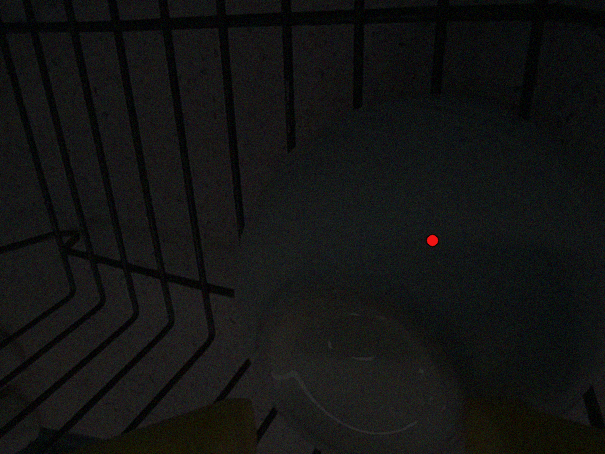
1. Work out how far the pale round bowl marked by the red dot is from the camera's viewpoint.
8.9 centimetres.
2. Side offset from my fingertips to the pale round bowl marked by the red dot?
Right: 1.4 centimetres.
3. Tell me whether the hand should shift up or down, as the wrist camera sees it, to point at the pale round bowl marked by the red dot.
Up.
